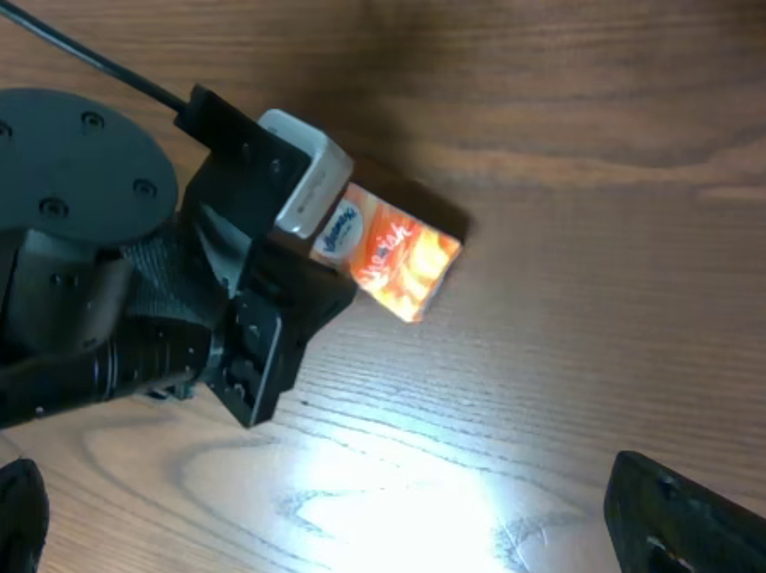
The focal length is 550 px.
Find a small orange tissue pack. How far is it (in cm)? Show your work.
Location: (377, 243)
Edge pixels: (363, 288), (406, 213)
Apparent size = √((406 - 363)² + (288 - 213)²) = 86 px
True size ≈ 4.8 cm
Depth = focal length × true size / apparent size = 550 × 4.8 / 86 = 30.7 cm
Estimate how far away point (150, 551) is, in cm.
42.8
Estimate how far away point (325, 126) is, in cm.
35.0
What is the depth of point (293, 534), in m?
0.379
